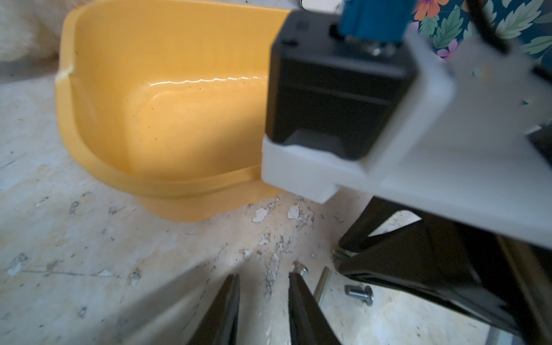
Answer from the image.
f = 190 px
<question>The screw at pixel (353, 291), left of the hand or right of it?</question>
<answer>Right.</answer>
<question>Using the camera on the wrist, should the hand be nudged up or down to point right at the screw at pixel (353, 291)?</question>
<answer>Down.</answer>
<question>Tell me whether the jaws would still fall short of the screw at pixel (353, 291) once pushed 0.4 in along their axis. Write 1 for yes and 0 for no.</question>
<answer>1</answer>
